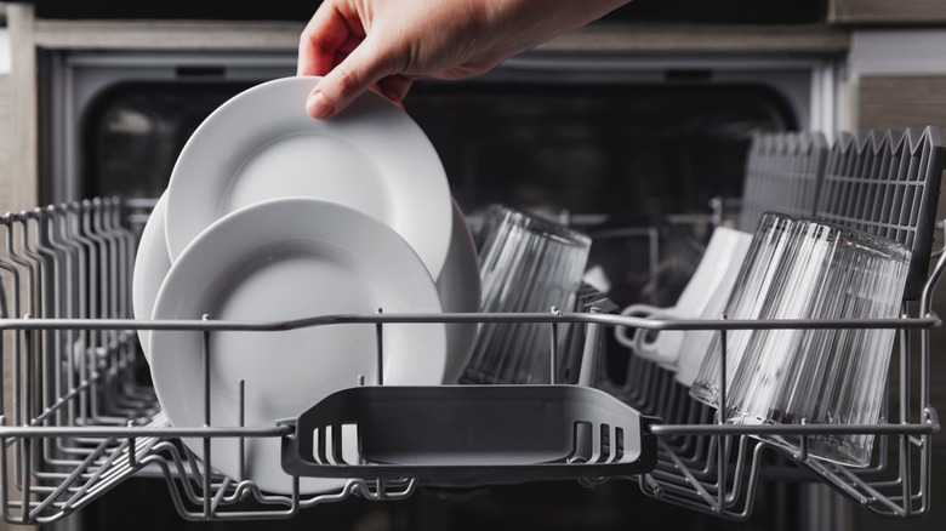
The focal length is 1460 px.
Report the depth value at the clear glass tumbler at (522,287). Reply in plain English.

The camera's distance to the clear glass tumbler at (522,287) comes out to 110.3 cm.

Looking at this photo, what's the depth of the upside down glass at (820,353)? Reply in plain English.

From the viewpoint of this photo, the upside down glass at (820,353) is 84.0 cm away.

Judging by the image, how wide do you think the upside down glass at (820,353) is? Reply in plain English.

From the image, the width of the upside down glass at (820,353) is estimated at 10.0 cm.

Edge to edge, how wide is the clear glass tumbler at (522,287)? Reply in plain English.

The real width of the clear glass tumbler at (522,287) is roughly 7.0 cm.

